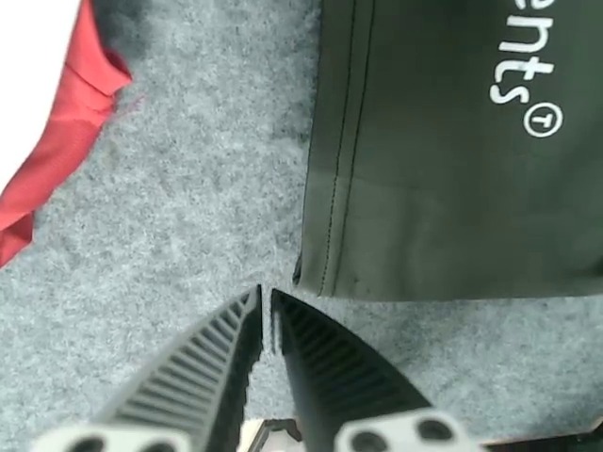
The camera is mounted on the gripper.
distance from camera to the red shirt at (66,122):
13.8 cm.
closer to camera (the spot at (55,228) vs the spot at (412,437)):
The spot at (412,437).
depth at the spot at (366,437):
7.3 cm.
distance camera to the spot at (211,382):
8.8 cm.
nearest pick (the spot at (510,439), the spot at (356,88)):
The spot at (356,88).
